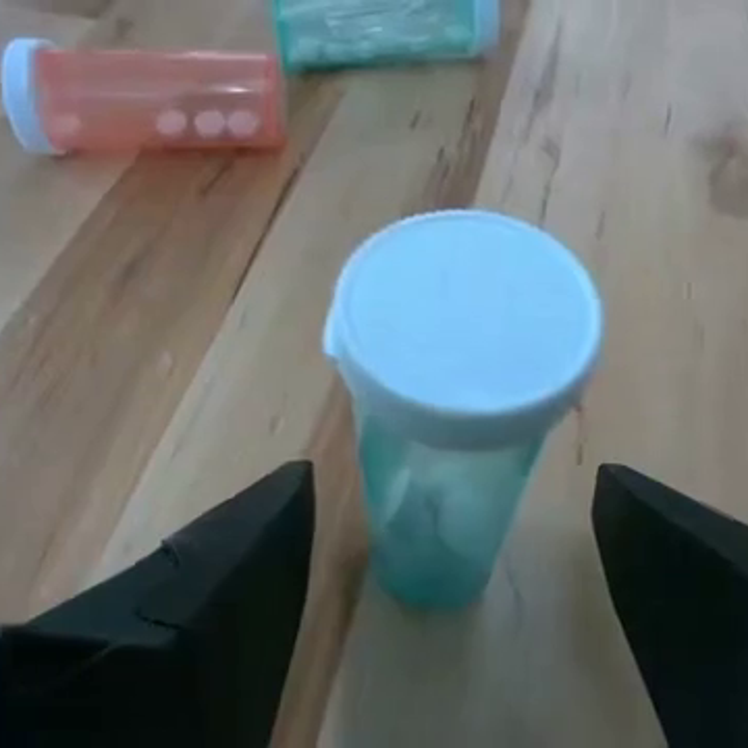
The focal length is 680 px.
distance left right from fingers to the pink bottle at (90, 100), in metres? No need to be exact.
left: 0.09 m
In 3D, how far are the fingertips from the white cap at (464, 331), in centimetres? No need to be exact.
5 cm
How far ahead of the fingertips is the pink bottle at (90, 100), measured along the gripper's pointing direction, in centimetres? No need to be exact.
8 cm
